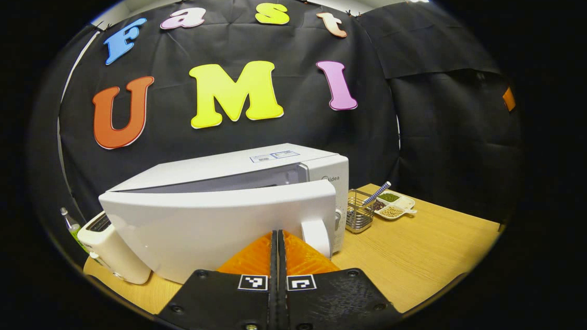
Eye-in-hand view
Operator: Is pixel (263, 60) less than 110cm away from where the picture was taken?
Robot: Yes
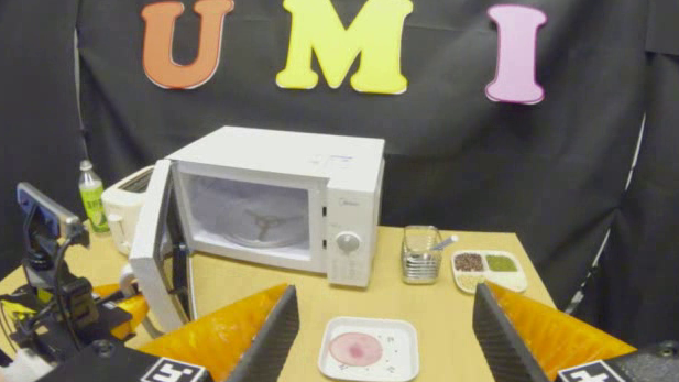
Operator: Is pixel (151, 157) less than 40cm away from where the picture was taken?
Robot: No
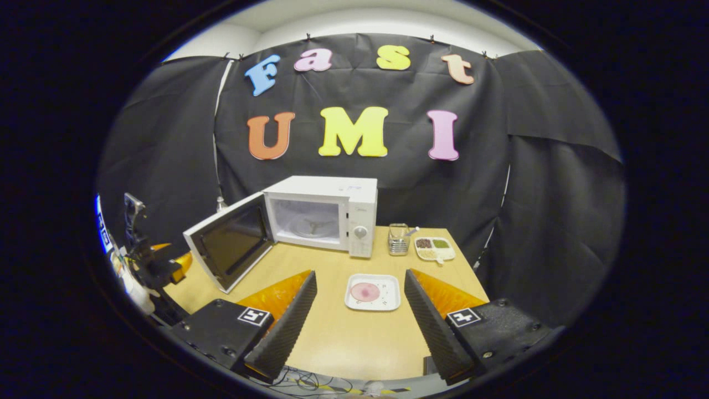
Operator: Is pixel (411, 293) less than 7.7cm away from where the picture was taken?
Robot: No
